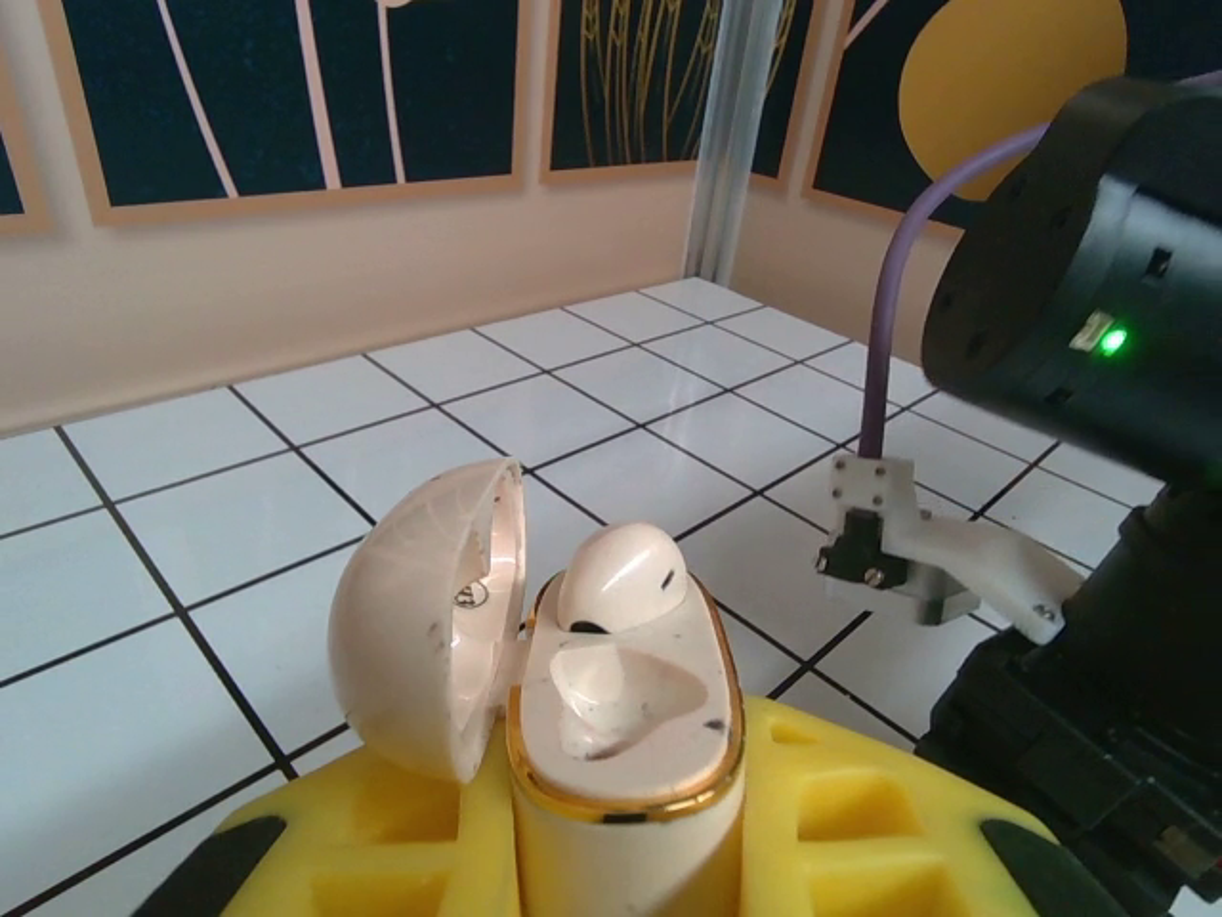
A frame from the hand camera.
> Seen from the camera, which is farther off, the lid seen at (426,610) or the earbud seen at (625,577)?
Farther: the earbud
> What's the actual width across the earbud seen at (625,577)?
About 1.6 centimeters.
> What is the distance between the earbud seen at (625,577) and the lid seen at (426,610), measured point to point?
Looks like 3.1 centimeters.
